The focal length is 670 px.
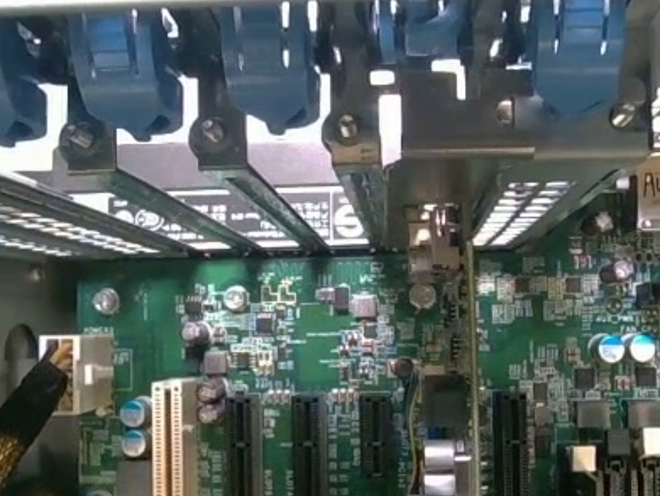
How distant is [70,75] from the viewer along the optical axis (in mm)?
105

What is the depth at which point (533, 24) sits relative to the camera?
88mm

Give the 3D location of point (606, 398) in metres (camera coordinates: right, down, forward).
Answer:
(0.085, 0.046, 0.195)

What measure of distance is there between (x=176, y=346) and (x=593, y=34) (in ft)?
0.538

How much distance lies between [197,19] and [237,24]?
0.035 ft

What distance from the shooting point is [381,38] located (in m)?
0.098

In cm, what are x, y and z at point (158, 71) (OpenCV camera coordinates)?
(-2.3, -2.3, 9.4)

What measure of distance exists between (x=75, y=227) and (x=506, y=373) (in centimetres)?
12.8

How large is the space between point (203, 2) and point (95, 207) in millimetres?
89

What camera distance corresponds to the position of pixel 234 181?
115 millimetres

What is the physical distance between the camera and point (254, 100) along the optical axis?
94mm

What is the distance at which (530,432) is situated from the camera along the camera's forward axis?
0.647ft

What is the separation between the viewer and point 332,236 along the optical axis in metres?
0.203

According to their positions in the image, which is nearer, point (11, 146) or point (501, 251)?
point (11, 146)

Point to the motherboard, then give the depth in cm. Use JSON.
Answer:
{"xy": [285, 339], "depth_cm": 21.0}

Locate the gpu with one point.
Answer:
[444,466]

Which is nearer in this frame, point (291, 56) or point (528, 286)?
point (291, 56)

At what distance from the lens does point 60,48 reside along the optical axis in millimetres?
102

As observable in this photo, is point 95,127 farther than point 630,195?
No
